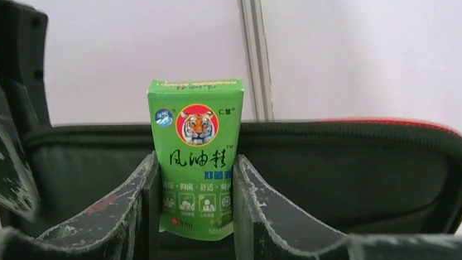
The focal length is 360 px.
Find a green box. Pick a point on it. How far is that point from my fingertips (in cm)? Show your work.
Where the fingertips would meet: pixel (199, 163), depth ≈ 14.9 cm
Green box: pixel (194, 107), depth ≈ 12.6 cm
Ahead = object depth − fingertip depth = 12.6 − 14.9 = -2.3 cm
Right of the fingertips ≈ -0.1 cm
Down from the fingertips ≈ -2.3 cm
Total distance = √(ahead² + right² + down²) = √((-2.3)² + (-0.1)² + (-2.3)²) = 3.3 cm
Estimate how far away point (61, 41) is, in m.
0.566
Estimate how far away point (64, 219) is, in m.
0.189
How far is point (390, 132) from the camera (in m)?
0.147
